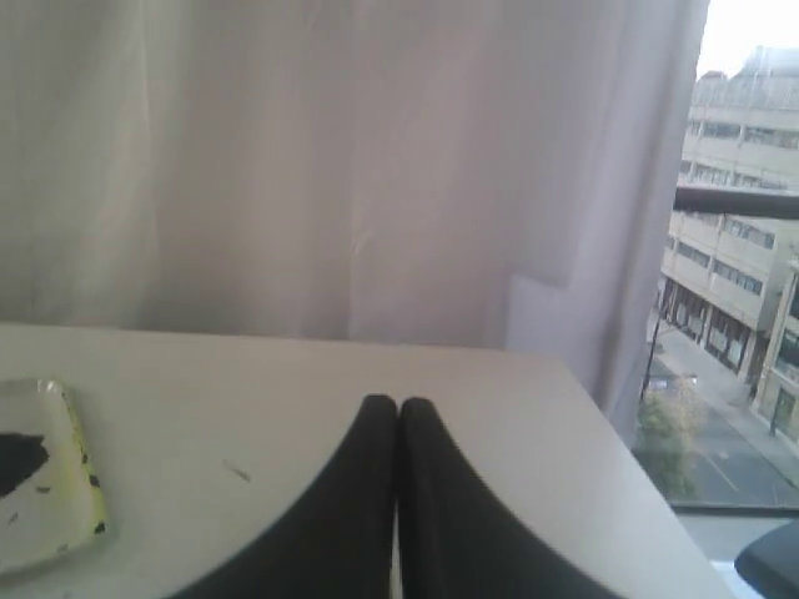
Would the gripper have to move left or right to meet the tray seen at (68, 492)? Format: JSON
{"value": "left"}

In the direction the gripper is pointing, how far off is the tray seen at (68, 492), in centimeters? Round it. Format: JSON
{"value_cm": 28}

The tray seen at (68, 492) relative to the end effector axis, up/down, as seen from the wrist camera, in centimeters? Round it. Format: JSON Positive means up.
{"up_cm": -24}

